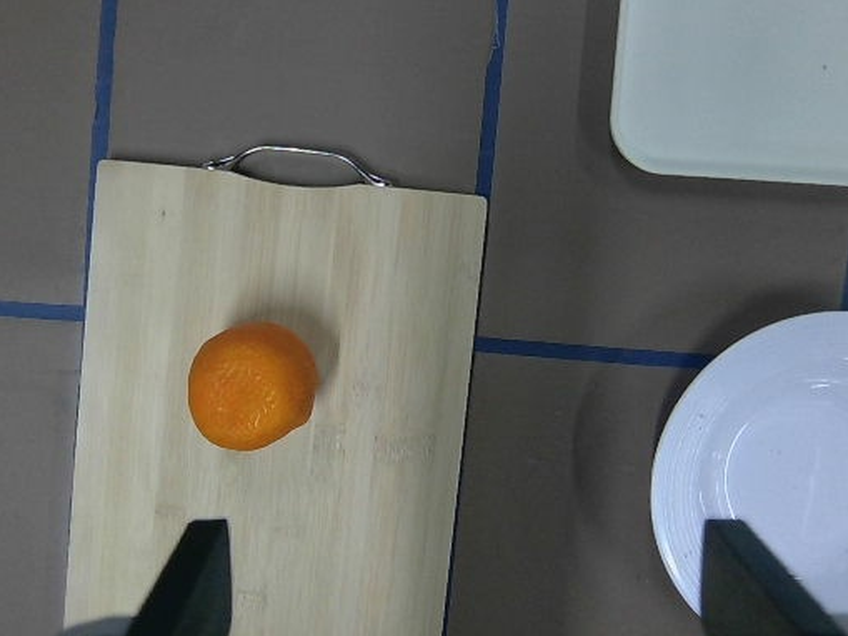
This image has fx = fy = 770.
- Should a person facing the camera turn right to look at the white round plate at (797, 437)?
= no
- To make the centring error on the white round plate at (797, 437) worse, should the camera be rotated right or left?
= left
